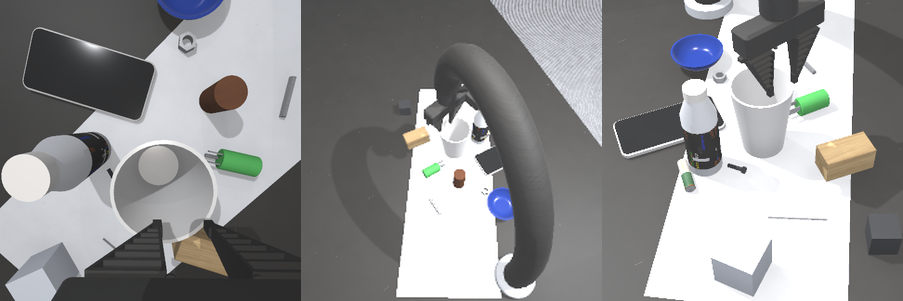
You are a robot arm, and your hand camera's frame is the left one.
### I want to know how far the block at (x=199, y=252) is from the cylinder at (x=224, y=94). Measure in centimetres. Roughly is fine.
approx. 18 cm

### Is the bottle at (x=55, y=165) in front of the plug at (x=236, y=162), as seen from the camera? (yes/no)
yes

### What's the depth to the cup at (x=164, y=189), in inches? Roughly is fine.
approx. 10 in

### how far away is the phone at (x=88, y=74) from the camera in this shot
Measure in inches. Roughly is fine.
approx. 9 in

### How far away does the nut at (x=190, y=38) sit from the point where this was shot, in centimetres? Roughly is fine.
approx. 24 cm

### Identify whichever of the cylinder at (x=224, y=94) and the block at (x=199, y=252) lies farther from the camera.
the block

